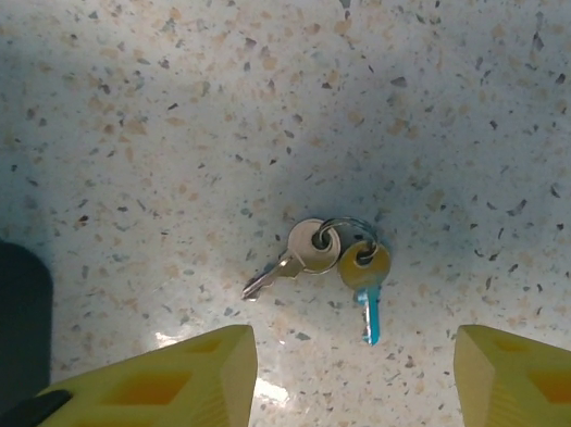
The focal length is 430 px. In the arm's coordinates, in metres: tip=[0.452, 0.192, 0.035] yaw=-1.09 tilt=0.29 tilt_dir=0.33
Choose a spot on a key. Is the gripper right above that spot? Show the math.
Key: at (331, 253)
Going straight down, the gripper lands at: (350, 302)
Gap right in the picture ≈ -0.005 m
Gap up in the picture ≈ 0.015 m
Picture right, in the arm's axes = (cos(yaw), sin(yaw)) = (cos(-1.09), sin(-1.09)) = (0.462, -0.887)
Picture up, in the arm's axes = (-sin(yaw), cos(yaw)) = (0.887, 0.462)
Move = gap right · picture right + gap up · picture up = -0.005 · (0.462, -0.887) + 0.015 · (0.887, 0.462) = (0.011, 0.011) m
Target = tip + move = (0.452, 0.192) + (0.011, 0.011) = (0.463, 0.203) m
Length of the move = √(0.011² + 0.011²) = 0.016 m
Lined up (within 0.02 m)? 0.016 < 0.02, so yes
